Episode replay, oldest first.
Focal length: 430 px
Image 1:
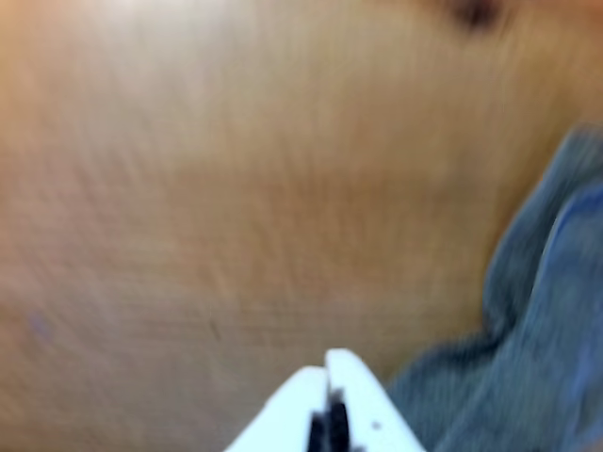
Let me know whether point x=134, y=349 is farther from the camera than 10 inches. No.
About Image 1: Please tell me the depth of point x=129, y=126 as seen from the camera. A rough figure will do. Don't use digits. Six inches.
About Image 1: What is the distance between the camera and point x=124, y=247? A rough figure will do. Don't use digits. Six inches.
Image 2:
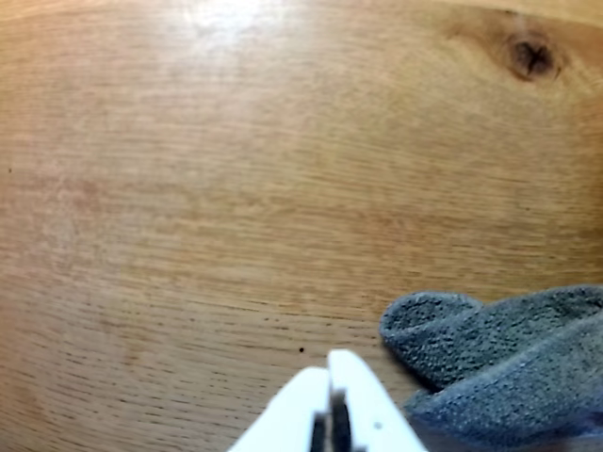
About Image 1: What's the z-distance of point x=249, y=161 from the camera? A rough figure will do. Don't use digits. Six inches.
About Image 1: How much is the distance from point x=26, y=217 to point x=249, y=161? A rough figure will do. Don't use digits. Four inches.
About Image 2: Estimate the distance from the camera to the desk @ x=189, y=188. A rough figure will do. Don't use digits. Five inches.
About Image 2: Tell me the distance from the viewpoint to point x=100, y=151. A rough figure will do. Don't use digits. Five inches.
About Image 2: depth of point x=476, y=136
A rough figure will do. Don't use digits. Five inches.
